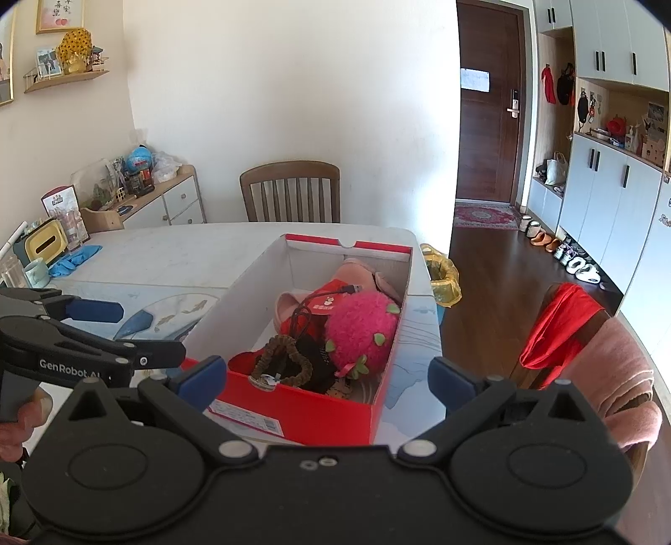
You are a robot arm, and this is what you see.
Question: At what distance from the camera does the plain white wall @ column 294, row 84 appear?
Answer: 1.140 m.

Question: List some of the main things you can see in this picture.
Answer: Open box, pink round item, table, chairs, cabinets, shoes, door, gripper

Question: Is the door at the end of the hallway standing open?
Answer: No, it's closed.

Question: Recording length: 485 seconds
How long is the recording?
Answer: 485 seconds

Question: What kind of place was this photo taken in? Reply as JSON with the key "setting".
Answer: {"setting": "home interior"}

